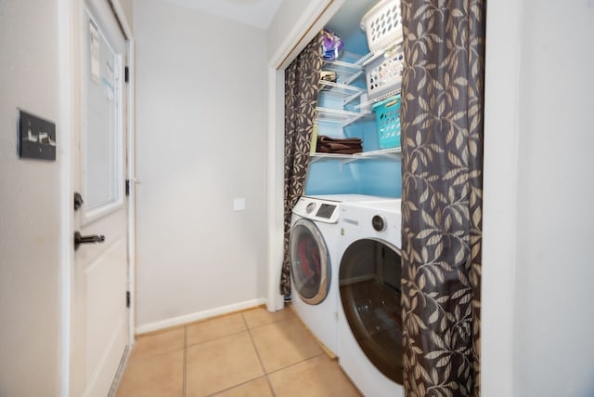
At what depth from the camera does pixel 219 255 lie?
6.27ft

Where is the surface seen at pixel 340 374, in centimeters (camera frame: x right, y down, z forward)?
(26, 105, 134)

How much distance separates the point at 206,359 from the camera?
146 cm

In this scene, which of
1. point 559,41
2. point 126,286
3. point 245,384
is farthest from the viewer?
point 126,286

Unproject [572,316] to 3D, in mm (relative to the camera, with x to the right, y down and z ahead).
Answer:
(674, 289, 549)

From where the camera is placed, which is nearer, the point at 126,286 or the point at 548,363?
the point at 548,363

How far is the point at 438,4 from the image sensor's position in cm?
71

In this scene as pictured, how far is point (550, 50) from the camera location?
0.48 metres

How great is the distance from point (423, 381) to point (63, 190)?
1.30m

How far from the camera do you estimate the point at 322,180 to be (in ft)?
6.95

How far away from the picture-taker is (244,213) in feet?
6.54

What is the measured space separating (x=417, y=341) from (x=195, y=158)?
178cm

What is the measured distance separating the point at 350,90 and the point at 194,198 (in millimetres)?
1601

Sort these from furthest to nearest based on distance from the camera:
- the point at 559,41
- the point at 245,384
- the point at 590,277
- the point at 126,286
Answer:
the point at 126,286, the point at 245,384, the point at 590,277, the point at 559,41

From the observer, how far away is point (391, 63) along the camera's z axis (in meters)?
1.40

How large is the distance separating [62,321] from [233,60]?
1947 millimetres

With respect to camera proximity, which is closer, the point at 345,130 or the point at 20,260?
the point at 20,260

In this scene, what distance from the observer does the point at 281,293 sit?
1974mm

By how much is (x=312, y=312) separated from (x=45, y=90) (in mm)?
1739

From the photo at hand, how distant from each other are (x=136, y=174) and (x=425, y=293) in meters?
1.86

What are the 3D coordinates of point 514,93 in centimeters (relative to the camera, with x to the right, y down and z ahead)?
(46, -22, 48)

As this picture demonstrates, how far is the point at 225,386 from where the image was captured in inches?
49.7

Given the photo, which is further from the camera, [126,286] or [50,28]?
[126,286]
